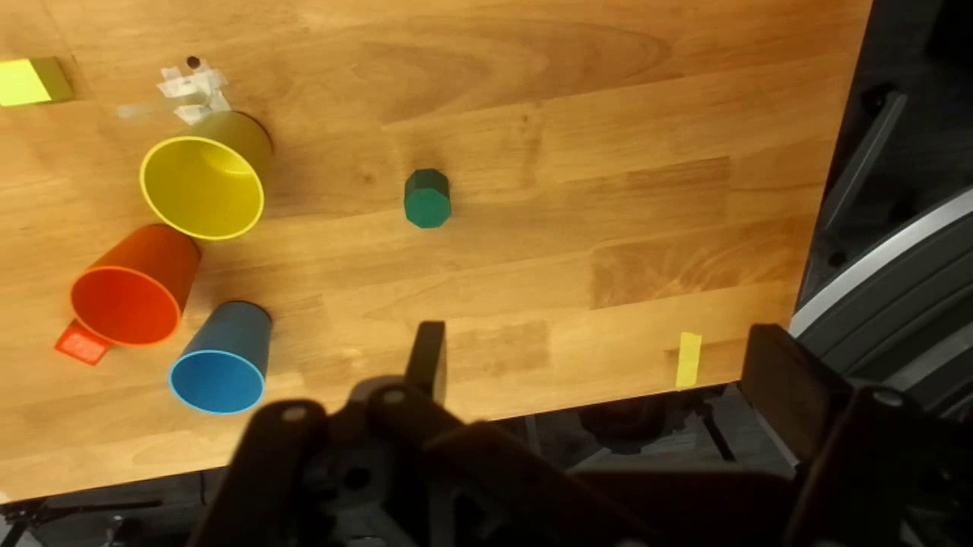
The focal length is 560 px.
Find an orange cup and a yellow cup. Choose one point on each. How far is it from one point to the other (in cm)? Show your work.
Orange cup: pixel (130, 291), depth ≈ 47.0 cm
Yellow cup: pixel (207, 165), depth ≈ 44.7 cm
Difference in the image plane ≈ 12.7 cm
Depth difference = 47.0 - 44.7 = 2.3 cm
Straight-line distance = sqrt(difference in the image plane^2 + depth difference^2) = sqrt(12.7^2 + 2.3^2) = 12.9 cm
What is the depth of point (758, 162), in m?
0.51
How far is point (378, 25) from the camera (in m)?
0.41
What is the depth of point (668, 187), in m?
0.51
